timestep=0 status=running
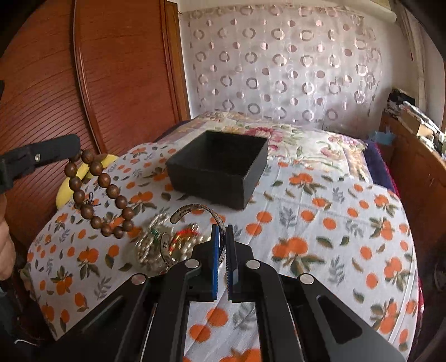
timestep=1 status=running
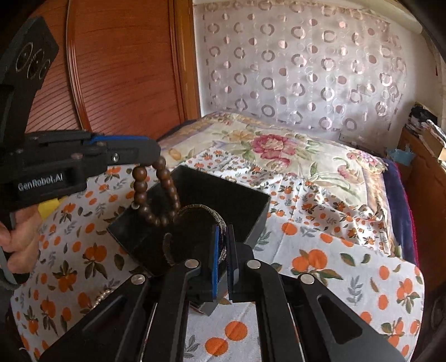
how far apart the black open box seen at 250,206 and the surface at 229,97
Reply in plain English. Between the black open box seen at 250,206 and the surface at 229,97, the distance is 201.6 centimeters.
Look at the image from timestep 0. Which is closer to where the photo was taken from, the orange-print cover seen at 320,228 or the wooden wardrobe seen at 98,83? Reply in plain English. Of the orange-print cover seen at 320,228 and the wooden wardrobe seen at 98,83, the camera is closer to the orange-print cover.
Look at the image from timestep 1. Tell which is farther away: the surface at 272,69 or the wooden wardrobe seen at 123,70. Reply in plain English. Out of the surface at 272,69 and the wooden wardrobe seen at 123,70, the one further from the camera is the surface at 272,69.
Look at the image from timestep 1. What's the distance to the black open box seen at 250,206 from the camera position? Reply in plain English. The distance between the lens and the black open box seen at 250,206 is 18.3 centimeters.
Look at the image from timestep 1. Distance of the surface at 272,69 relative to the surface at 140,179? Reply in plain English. The surface at 140,179 and the surface at 272,69 are 187.7 centimeters apart.
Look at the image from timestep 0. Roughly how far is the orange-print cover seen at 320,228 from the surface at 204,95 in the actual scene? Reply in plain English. The estimated distance from the surface at 204,95 to the orange-print cover seen at 320,228 is 225.4 centimeters.
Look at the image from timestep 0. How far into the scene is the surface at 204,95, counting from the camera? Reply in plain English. As far as I can tell, the surface at 204,95 is 202.7 centimeters from the camera.
